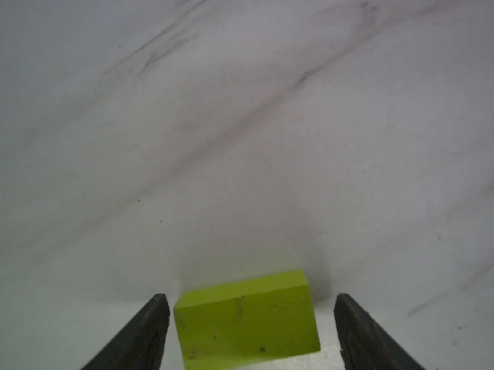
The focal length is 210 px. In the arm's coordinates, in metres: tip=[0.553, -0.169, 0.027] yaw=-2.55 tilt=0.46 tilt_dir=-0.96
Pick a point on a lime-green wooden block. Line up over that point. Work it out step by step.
Lime-green wooden block: pixel (245, 320)
Where the gripper would land: (247, 303)
Gap right in the image ~ -0.001 m
Gap up in the image ~ -0.002 m
Image right, in the arm's axes = (cos(yaw), sin(yaw)) = (cos(-2.55), sin(-2.55)) = (-0.830, -0.558)
Image up, in the arm's axes = (-sin(yaw), cos(yaw)) = (0.558, -0.830)
Move = gap right * image right + gap up * image up = -0.001 * (-0.830, -0.558) + (-0.002) * (0.558, -0.830) = (0.000, 0.002) m
Goal = tip + move = (0.553, -0.169) + (0.000, 0.002) = (0.553, -0.167) m
Length of the move = sqrt(0.000**2 + 0.002**2) = 0.002 m
Lined up to begin with (within 0.02 m)? 0.002 < 0.02, so yes
